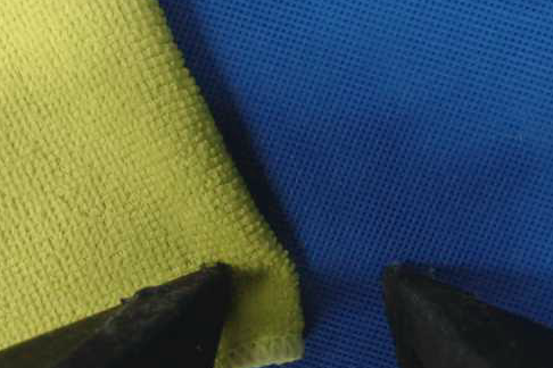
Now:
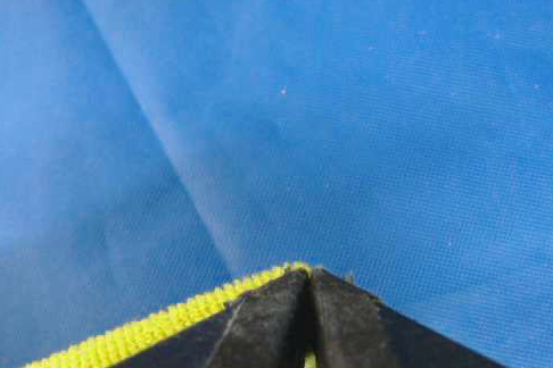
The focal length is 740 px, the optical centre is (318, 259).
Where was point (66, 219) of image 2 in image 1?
out of view
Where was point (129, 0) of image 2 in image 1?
out of view
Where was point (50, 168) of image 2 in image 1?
out of view
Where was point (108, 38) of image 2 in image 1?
out of view
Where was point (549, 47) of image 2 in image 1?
out of view
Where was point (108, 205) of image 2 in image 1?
out of view
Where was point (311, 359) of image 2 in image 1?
moved
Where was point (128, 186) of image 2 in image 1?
out of view
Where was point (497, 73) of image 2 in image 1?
out of view
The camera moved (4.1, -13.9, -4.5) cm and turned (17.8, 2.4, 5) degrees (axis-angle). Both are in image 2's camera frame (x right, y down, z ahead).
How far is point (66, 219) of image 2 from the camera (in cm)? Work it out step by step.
In image 1: out of view, so can't triangulate
Depth by eye ~ 26.7 cm
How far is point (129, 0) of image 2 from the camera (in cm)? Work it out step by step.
In image 1: out of view, so can't triangulate
Depth by eye ~ 29.1 cm
